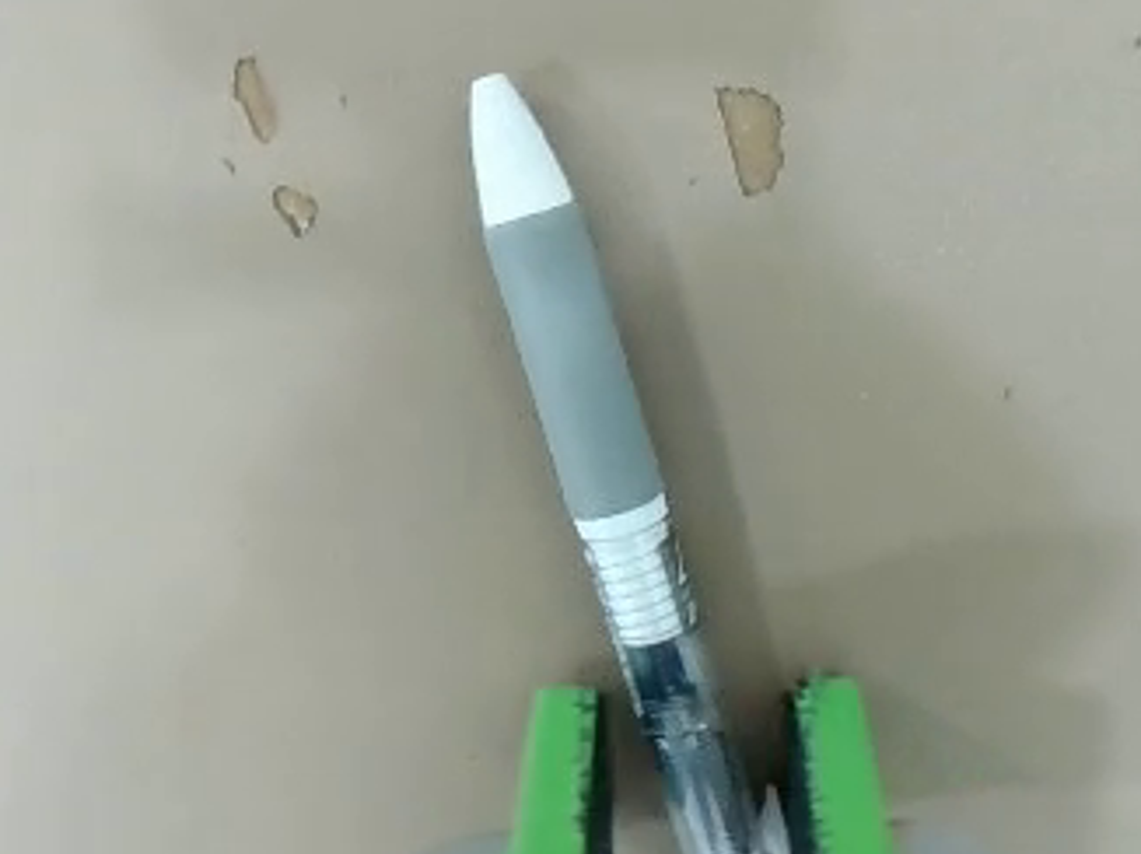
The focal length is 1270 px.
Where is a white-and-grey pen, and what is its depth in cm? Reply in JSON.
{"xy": [533, 225], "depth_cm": 13.4}
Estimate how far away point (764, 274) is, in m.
0.141
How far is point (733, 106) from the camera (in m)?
0.137
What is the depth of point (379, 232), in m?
0.142
